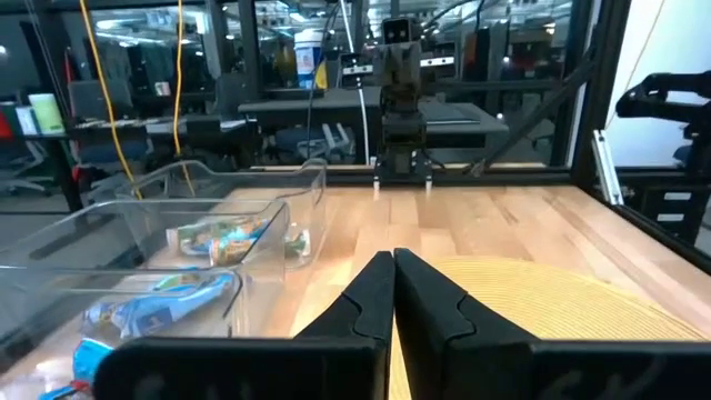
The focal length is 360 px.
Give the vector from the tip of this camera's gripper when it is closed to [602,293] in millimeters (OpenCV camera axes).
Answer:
(255, 79, 278)

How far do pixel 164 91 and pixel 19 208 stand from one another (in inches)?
70.21

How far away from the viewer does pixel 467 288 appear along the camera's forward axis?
0.41 meters

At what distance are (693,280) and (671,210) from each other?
0.40 metres

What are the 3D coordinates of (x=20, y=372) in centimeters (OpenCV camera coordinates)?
(-30.0, 15.0, 31.7)

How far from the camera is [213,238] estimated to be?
508 mm

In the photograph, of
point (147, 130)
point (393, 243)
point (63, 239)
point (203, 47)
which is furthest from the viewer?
point (203, 47)

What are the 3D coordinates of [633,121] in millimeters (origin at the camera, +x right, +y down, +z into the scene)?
(579, -172, 748)

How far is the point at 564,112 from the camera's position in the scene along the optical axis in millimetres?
738

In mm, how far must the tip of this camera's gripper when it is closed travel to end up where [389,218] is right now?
503

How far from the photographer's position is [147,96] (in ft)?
10.82

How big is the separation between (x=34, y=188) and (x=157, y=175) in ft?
14.96

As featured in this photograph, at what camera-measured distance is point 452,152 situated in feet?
3.50

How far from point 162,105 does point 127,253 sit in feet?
11.12

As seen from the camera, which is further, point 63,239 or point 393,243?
point 393,243

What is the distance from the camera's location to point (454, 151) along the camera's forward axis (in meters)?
1.06

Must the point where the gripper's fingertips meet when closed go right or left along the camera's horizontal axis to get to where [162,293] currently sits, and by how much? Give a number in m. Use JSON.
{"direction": "left", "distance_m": 0.208}

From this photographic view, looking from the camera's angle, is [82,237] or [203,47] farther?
[203,47]

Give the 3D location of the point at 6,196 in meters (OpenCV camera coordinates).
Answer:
(-3.644, -0.077, 3.683)

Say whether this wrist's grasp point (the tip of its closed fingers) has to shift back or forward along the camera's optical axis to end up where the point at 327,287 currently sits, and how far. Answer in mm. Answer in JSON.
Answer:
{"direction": "forward", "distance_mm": 316}

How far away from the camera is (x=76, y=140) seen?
6.960 ft

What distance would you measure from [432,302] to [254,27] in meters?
1.17

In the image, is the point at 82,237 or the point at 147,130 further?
the point at 147,130

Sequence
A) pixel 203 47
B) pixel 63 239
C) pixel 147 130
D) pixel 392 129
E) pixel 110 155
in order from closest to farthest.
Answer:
1. pixel 63 239
2. pixel 392 129
3. pixel 147 130
4. pixel 203 47
5. pixel 110 155

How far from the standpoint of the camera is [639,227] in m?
0.55

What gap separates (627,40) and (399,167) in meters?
0.49

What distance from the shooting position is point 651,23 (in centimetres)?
66.7
